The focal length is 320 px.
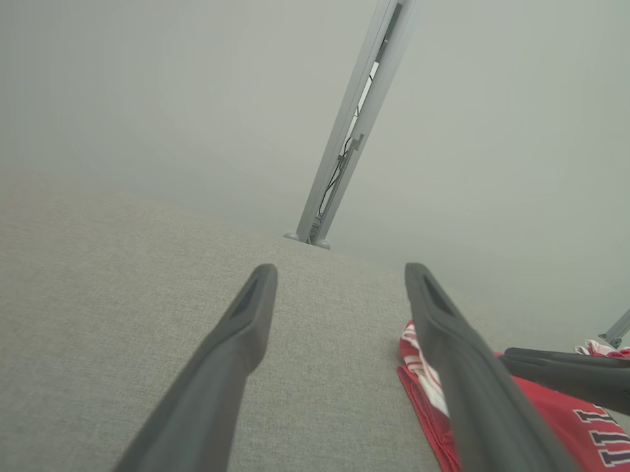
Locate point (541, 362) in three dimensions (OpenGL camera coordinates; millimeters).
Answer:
(138, -78, -186)

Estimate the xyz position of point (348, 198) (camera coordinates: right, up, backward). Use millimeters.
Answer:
(74, 81, -712)

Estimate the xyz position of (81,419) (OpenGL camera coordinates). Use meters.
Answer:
(-0.124, -0.098, -0.179)

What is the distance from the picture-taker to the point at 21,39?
55.6 centimetres

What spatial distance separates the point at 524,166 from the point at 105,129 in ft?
2.805

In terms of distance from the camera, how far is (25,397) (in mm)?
180

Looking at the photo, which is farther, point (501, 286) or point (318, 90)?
point (501, 286)

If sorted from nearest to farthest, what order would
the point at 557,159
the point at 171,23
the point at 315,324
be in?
1. the point at 315,324
2. the point at 171,23
3. the point at 557,159

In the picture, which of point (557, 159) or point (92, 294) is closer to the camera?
point (92, 294)

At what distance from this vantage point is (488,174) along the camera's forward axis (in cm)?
68.0

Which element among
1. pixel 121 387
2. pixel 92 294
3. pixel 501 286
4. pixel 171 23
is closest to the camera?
pixel 121 387

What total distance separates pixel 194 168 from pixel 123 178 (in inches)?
5.72

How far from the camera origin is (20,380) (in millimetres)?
186

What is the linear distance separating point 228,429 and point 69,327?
21.2 centimetres

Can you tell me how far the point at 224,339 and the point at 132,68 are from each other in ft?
2.190

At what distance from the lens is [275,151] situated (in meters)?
0.654

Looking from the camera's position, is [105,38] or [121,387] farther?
[105,38]

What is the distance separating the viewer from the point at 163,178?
0.678 metres

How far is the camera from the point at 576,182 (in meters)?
0.686

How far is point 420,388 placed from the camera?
25.9cm

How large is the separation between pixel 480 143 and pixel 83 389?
0.720 metres

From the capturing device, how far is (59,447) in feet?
0.543

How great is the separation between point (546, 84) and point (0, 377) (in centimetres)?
84.5
